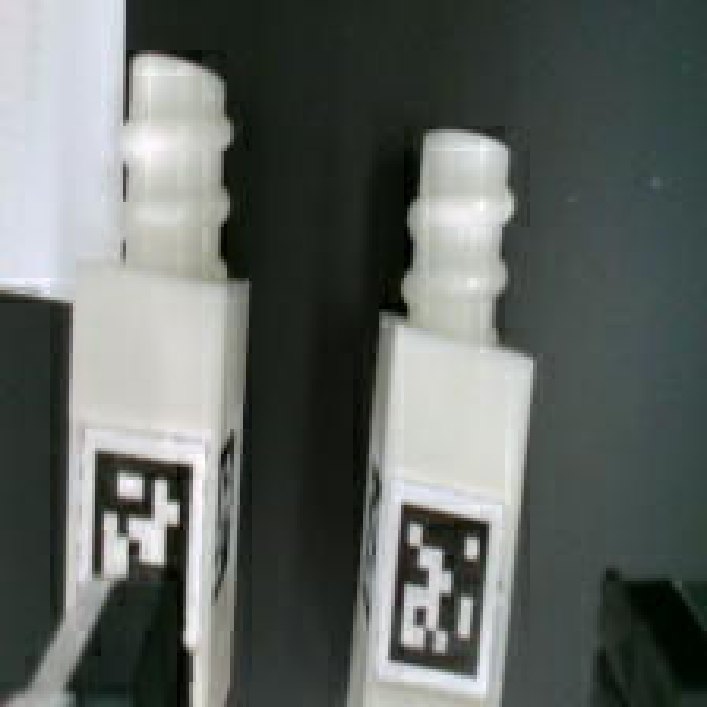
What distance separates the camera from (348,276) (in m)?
0.13

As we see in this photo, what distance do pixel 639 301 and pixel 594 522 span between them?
39 millimetres

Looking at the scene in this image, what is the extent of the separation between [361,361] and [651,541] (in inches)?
3.82

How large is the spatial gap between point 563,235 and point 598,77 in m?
0.02

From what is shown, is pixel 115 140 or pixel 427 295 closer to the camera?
pixel 427 295

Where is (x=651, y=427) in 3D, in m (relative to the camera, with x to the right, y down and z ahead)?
(0.088, 0.013, 0.150)

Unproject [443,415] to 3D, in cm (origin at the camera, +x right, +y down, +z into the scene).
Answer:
(1.7, 0.8, 10.1)

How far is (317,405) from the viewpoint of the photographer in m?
0.14

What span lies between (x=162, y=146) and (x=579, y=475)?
0.12 metres

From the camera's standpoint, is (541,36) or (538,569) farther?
(538,569)

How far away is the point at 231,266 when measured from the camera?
13.1cm

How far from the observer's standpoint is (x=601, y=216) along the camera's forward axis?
0.14 m

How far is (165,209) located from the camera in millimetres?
87

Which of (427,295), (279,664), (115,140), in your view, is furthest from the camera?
(279,664)

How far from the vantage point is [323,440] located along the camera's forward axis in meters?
0.14

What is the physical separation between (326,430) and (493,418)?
0.174 feet

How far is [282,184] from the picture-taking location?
129mm

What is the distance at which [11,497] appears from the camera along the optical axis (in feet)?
0.44

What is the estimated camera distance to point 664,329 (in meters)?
0.14

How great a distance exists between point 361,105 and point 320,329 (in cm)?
3.5

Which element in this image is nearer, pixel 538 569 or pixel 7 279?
pixel 7 279

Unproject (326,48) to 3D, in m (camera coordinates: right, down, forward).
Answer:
(-0.008, -0.042, 0.125)

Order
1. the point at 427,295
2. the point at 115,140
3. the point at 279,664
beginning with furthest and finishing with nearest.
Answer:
the point at 279,664 → the point at 115,140 → the point at 427,295
